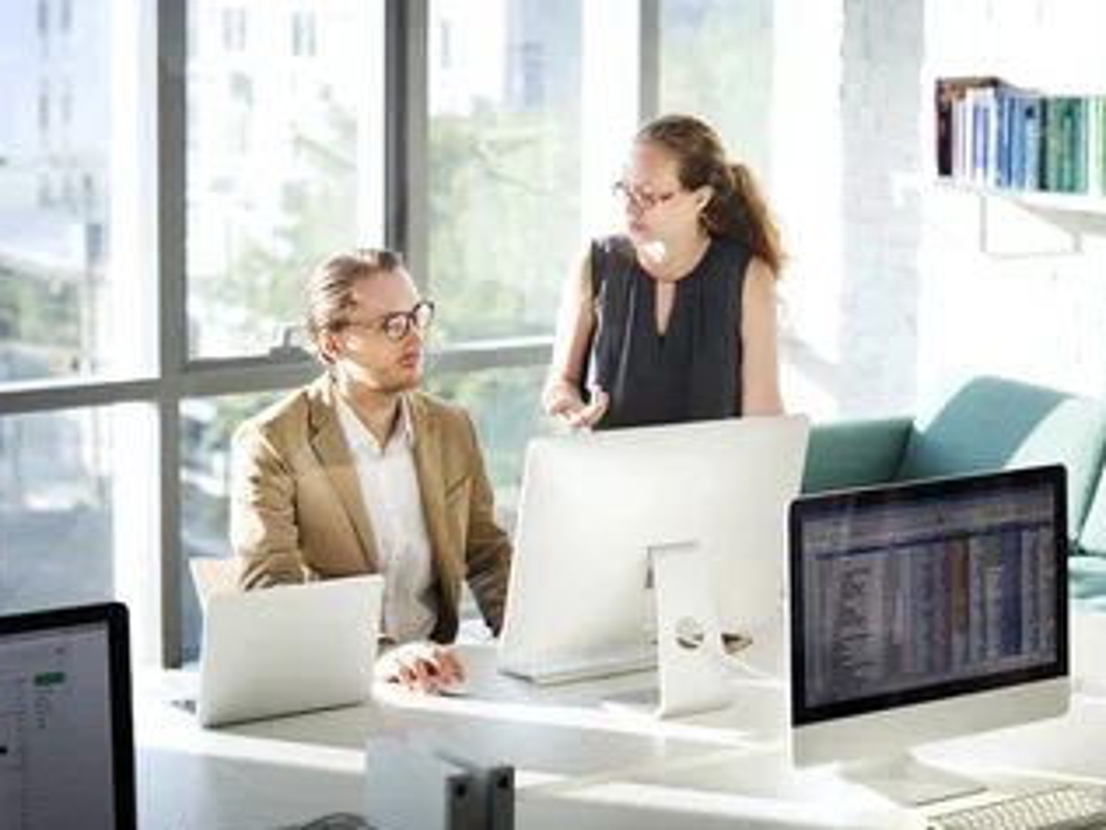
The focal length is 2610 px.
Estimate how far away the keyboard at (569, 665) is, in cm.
424.6
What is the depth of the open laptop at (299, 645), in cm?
390.7
